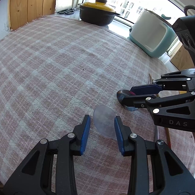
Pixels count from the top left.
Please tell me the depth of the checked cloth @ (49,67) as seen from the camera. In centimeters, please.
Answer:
That's 14.9 centimeters.
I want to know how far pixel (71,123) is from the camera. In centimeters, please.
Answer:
It's 12.0 centimeters away.
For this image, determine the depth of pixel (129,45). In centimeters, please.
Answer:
It's roughly 25.8 centimeters from the lens.
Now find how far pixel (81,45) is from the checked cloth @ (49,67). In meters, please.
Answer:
It's about 0.100 meters.
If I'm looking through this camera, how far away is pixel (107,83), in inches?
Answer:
6.5 inches.
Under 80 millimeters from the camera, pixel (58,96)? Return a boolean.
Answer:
False
